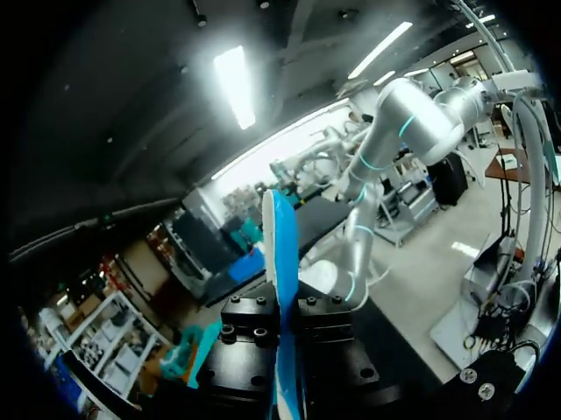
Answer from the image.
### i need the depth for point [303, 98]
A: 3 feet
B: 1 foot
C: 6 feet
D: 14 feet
D

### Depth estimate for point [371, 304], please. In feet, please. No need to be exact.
2 feet.

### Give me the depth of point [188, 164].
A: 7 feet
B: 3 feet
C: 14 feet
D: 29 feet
C

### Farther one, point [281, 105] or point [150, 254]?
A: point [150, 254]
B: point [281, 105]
B

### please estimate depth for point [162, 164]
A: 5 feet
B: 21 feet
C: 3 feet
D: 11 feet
D

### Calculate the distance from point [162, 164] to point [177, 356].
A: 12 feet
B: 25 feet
A

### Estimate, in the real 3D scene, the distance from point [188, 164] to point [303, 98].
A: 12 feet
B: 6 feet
A

